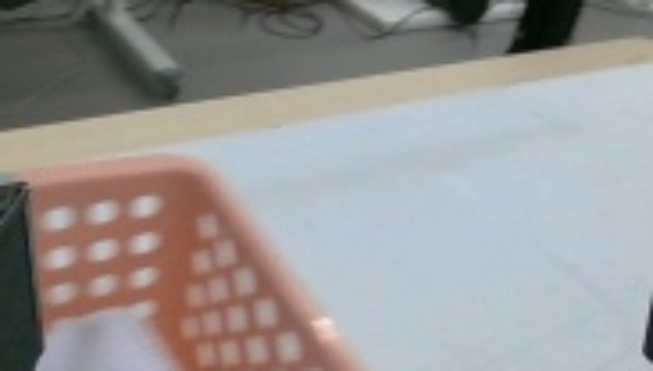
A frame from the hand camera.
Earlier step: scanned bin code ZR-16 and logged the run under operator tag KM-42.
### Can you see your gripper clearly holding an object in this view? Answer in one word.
No

### Tell me the distance from the viewpoint to the surface at 237,176.
roughly 42.4 cm

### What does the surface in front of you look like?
It is a table with a pale, whitish-blue top and a light wood-coloured edge.

### I want to know how far the basket wall @ 262,351 is from the surface at 440,347.
roughly 12.6 cm

### Which of the surface at 340,194 or the surface at 440,347 is the shorter distance from the camera?
the surface at 440,347

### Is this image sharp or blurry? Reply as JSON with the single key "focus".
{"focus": "blurry"}

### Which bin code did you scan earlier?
Bin code ZR-16

### I need to know: is the basket wall @ 262,351 nearer the camera than the surface at 433,30 is?
yes

